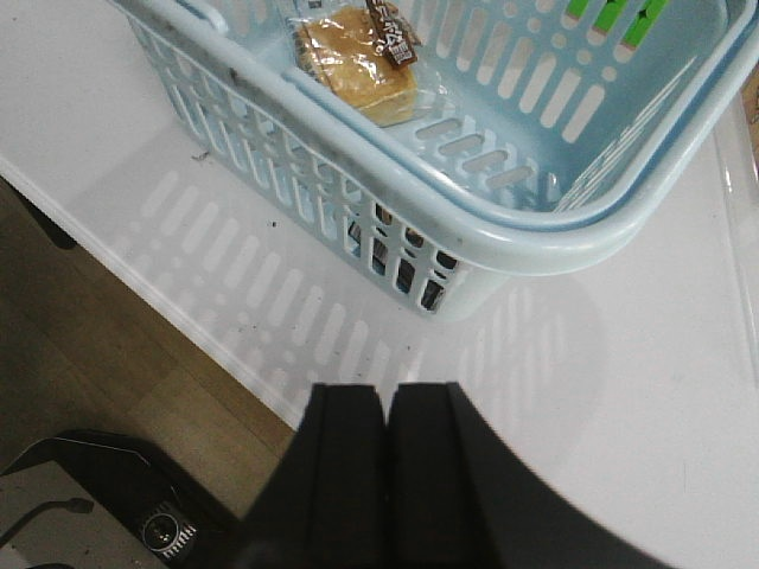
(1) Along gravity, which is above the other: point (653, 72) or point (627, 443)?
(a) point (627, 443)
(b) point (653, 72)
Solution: (b)
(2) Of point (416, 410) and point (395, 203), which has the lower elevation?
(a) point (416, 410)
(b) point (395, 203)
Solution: (b)
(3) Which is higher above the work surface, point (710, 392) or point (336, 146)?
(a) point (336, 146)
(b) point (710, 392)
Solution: (a)
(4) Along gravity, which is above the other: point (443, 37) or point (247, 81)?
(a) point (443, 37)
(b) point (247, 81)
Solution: (b)
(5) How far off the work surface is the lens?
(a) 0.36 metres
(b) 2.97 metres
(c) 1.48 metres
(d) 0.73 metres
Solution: (a)
